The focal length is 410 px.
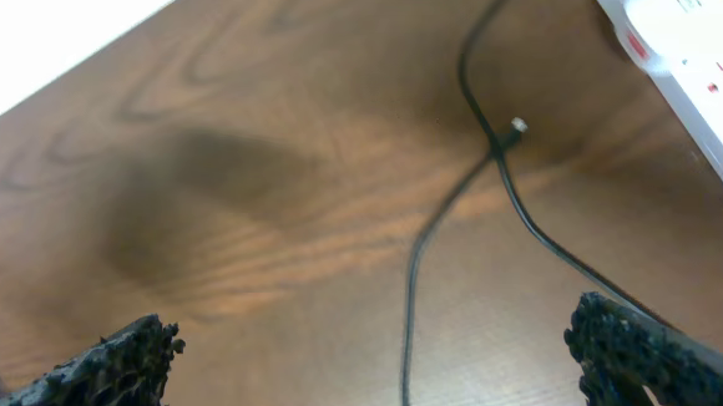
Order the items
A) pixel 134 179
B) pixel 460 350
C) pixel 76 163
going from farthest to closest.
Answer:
pixel 76 163
pixel 134 179
pixel 460 350

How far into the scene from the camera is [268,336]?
33.7cm

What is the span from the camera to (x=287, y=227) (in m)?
0.348

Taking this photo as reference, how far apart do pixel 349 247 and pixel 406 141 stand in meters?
0.097

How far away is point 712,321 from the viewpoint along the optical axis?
242 mm

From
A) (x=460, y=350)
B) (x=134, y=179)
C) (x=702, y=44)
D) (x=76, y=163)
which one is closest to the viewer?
(x=702, y=44)

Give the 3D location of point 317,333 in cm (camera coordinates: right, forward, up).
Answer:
(-3.5, 32.4, -10.4)

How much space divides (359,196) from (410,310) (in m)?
0.098

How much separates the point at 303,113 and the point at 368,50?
8.0 centimetres

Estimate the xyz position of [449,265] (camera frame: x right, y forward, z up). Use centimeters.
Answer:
(6.4, 29.8, -4.6)

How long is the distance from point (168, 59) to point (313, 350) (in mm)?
337

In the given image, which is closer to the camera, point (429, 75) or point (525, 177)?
point (525, 177)

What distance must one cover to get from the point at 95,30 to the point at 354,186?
0.352 m

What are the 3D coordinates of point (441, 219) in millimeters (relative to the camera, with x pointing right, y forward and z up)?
(60, 306, -13)

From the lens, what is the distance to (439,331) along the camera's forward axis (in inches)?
11.55

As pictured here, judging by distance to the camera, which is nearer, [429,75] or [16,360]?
[429,75]

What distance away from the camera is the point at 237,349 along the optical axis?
0.345 m

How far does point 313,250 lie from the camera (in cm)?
33.7

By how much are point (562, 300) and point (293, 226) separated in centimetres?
21.2

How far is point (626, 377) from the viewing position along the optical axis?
0.256 ft

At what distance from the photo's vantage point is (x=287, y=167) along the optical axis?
1.174 ft

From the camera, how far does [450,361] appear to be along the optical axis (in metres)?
0.287
